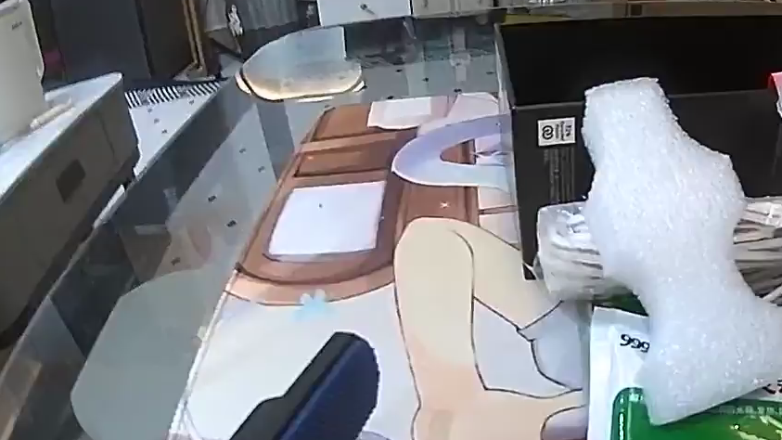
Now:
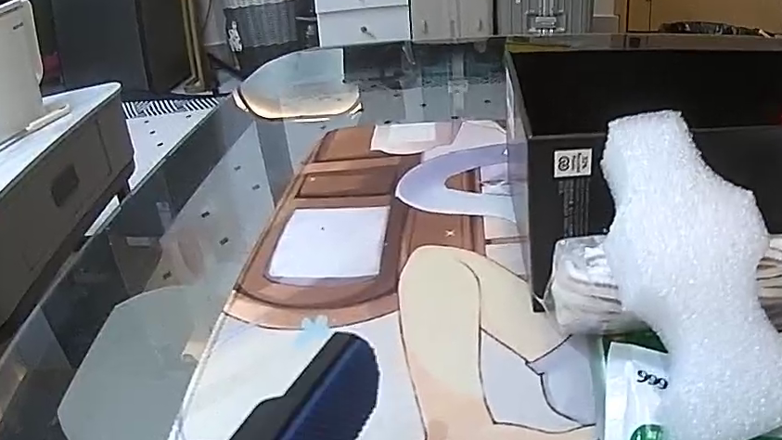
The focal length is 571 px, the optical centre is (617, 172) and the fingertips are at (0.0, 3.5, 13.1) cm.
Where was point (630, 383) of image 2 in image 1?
[613, 347]
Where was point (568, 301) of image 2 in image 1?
[553, 267]
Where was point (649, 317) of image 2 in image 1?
[629, 281]
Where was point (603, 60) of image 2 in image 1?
[586, 30]
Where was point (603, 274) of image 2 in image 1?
[585, 240]
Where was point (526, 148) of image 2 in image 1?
[511, 119]
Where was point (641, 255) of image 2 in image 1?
[618, 221]
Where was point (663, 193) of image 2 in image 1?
[640, 159]
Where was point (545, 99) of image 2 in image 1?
[531, 71]
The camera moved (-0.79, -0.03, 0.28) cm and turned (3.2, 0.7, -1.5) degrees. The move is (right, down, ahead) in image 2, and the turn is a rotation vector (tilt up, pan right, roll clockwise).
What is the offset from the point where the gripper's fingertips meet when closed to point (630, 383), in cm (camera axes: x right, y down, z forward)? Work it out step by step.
Match in image 1: (613, 347)
Lens distortion: small
With the camera's turn undone = (613, 347) rotated by (-3.2, -0.7, 1.5) degrees = (601, 382)
Shift in x = 601 - 630 = -29 px
Pixels from centre = 601 - 617 = -16 px
Depth = (focal length * move right - pixels from centre * move ahead) / shift = (571 * (-0.79) - (-16) * 0.28) / (-29) = (-451.09 - (-4.48)) / (-29) = -446.61 / (-29) = 15.4 cm
Right of the camera ≈ 0.4 cm
Down from the camera ≈ 6.0 cm
From the fingertips = (right, down, depth) - fingertips = (0.4, 6.0, 15.4) - (0.0, 3.5, 13.1) = (0.4, 2.5, 2.3) cm
Between the fingers? no
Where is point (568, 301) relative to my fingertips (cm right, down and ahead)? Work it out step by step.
Match in image 1: (553, 267)
Lens distortion: small
With the camera's turn undone = (553, 267) rotated by (-3.2, -0.7, 1.5) degrees = (542, 298)
Shift in x = 542 - 568 = -26 px
Pixels from centre = 542 - 617 = -75 px
Depth = (focal length * move right - pixels from centre * move ahead) / shift = (571 * (-0.79) - (-75) * 0.28) / (-26) = (-451.09 - (-21)) / (-26) = -430.09 / (-26) = 16.5 cm
Right of the camera = (x - centre x) * depth / focal length = (568 - 617) * 16.5 / 571 = -1.4 cm
Down from the camera = (y - centre y) * depth / focal length = (301 - 172) * 16.5 / 571 = 3.7 cm
From the fingertips = (right, down, depth) - fingertips = (-1.4, 3.7, 16.5) - (0.0, 3.5, 13.1) = (-1.4, 0.2, 3.4) cm
Between the fingers? no
